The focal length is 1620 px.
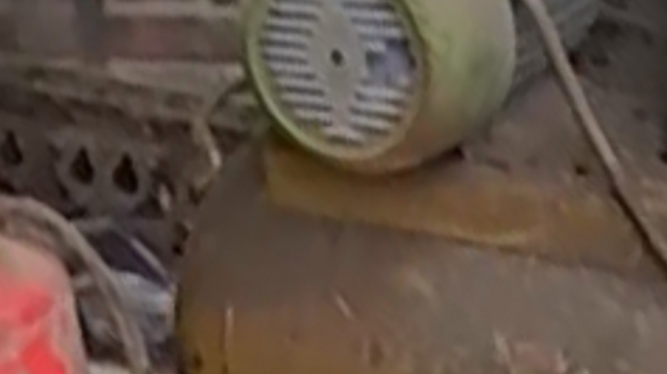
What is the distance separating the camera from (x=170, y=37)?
4.969ft

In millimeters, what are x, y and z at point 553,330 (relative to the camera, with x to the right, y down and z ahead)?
(133, 87, 976)

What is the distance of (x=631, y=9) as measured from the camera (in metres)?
1.106

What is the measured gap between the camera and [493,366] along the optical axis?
3.278ft

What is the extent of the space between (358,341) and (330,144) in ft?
0.505

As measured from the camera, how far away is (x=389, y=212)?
103.1 centimetres

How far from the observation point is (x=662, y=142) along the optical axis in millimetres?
995

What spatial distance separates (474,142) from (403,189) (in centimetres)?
5.8

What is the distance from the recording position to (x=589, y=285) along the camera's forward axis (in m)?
0.961

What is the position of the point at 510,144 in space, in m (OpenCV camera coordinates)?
(0.107, -0.026, 0.978)

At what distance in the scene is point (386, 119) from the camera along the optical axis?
92.7 centimetres

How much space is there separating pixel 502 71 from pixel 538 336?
0.169 meters

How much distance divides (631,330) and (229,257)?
28.1 centimetres

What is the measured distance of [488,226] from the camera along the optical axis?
0.991m

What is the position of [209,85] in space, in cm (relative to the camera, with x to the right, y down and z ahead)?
(-11.2, -9.2, 149.9)

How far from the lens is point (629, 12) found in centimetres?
111.1
